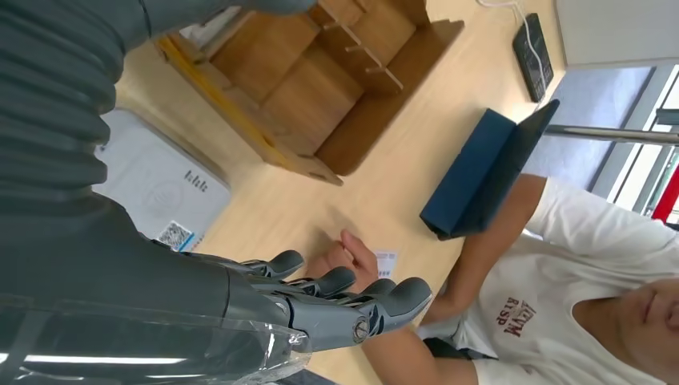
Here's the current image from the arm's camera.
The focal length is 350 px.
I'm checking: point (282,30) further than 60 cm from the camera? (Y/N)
N.
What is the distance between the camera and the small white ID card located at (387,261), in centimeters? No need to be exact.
55 cm.
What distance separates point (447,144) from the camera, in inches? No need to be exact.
23 in.
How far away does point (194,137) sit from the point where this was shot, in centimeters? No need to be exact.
34 cm.
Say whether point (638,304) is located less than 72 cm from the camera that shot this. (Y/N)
Y.
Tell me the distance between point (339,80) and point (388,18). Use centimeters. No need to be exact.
9 cm.
